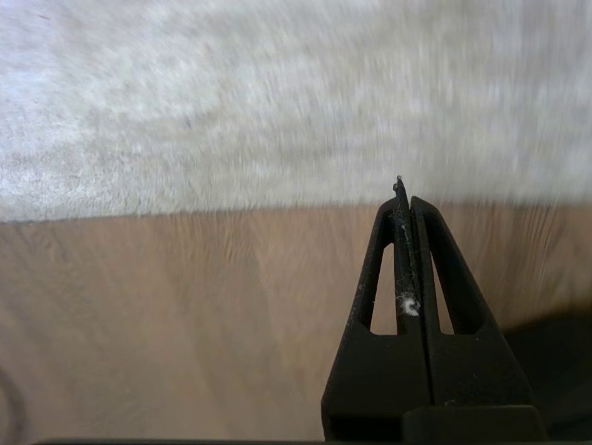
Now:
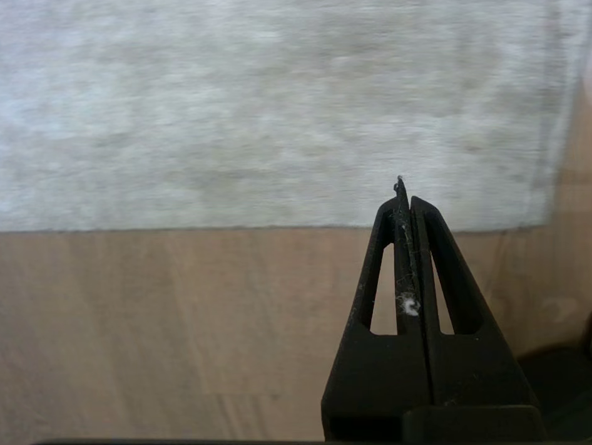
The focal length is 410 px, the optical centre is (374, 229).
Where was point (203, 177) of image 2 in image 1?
[293, 154]
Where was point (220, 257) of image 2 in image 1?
[306, 235]
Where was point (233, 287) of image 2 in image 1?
[317, 265]
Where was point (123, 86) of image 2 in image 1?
[212, 61]
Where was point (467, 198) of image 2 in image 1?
[570, 169]
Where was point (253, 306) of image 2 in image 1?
[337, 283]
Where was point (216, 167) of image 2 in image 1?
[308, 144]
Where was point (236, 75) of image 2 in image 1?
[333, 45]
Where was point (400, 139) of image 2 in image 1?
[503, 108]
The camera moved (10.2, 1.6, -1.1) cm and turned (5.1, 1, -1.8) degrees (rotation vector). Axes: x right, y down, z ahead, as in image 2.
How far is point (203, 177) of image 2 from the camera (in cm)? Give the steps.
In image 1: (293, 154)
Lens distortion: small
Corrected for the turn = (293, 154) rotated by (-5.1, -1, 1.8) degrees = (288, 188)
Parallax in x = 288 − 203 = 85 px
Pixels from centre = 288 − 374 = -86 px
Depth = (focal length × move right − pixels from centre × move ahead) ÷ parallax = (410 × 10.2 − (-86) × (-1.1)) ÷ 85 = (4182 − 94.6) ÷ 85 = 4087.4 ÷ 85 = 48.1 cm
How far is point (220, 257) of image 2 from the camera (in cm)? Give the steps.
In image 1: (306, 235)
Lens distortion: small
Corrected for the turn = (306, 235) rotated by (-5.1, -1, 1.8) degrees = (298, 269)
Parallax in x = 298 − 220 = 78 px
Pixels from centre = 298 − 374 = -76 px
Depth = (focal length × move right − pixels from centre × move ahead) ÷ parallax = (410 × 10.2 − (-76) × (-1.1)) ÷ 78 = (4182 − 83.6) ÷ 78 = 4098.4 ÷ 78 = 52.5 cm
